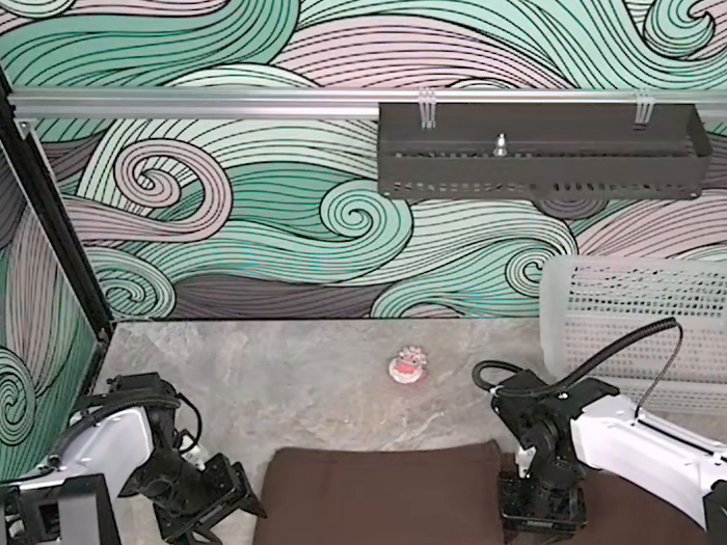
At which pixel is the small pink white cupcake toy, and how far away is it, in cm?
(409, 366), 114.7 cm
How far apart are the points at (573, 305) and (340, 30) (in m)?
0.56
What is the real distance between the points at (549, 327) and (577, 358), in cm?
11.5
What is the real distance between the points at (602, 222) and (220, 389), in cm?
64.3
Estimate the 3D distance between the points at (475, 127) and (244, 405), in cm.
52.4
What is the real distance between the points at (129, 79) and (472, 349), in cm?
61.8
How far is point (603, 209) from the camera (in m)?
1.15
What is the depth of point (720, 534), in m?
0.56
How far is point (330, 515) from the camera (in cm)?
100.5
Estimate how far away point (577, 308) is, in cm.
125.2
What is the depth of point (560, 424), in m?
0.73
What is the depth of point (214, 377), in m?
1.18
